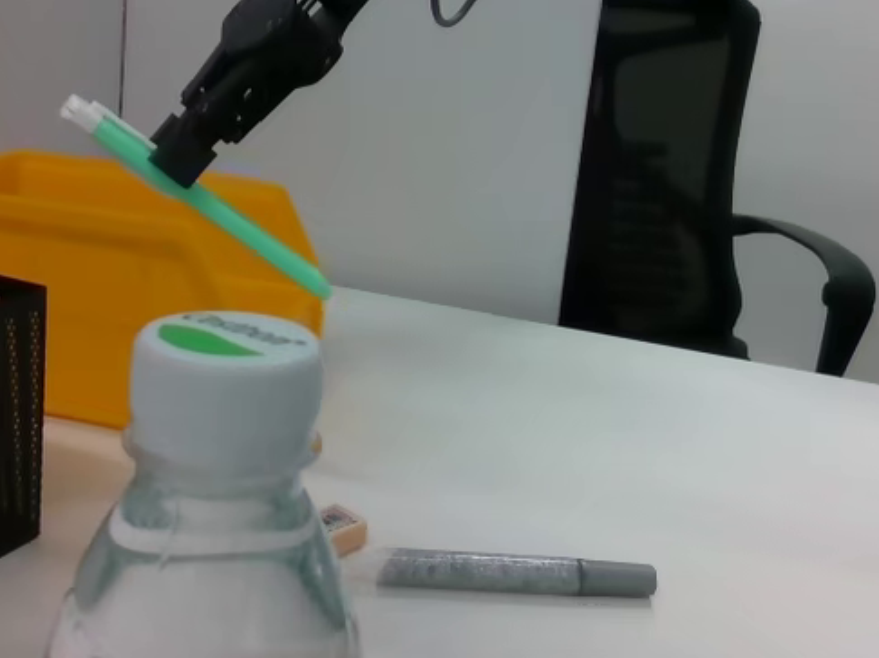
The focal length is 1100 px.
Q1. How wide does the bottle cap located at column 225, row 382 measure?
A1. 3.1 cm.

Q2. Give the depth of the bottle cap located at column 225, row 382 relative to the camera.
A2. 17.2 cm.

